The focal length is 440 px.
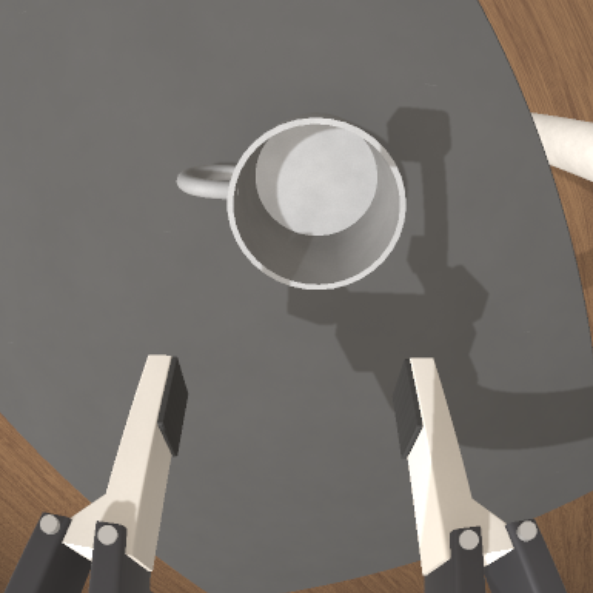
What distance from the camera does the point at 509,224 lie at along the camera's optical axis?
0.294 m

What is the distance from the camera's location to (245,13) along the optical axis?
240mm

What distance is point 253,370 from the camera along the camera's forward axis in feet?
1.179

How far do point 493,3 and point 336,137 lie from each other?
759 mm

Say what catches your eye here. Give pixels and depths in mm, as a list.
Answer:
- mug [310, 201]: 291 mm

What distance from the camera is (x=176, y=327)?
34.4cm

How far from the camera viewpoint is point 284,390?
0.367 meters

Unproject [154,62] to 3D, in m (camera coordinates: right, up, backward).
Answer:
(-0.094, 0.159, -0.255)

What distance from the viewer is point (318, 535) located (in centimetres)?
46.3

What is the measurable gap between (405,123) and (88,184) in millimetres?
231

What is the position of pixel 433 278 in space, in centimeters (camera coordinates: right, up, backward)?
(10.3, 1.4, -31.6)

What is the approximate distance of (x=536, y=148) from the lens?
0.878 ft

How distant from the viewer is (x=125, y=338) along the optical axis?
1.154 ft

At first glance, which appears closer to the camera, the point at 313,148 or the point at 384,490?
the point at 313,148

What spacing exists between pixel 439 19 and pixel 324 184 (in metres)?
0.140

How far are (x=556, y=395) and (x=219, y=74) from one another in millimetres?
397

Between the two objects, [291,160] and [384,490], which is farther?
[384,490]
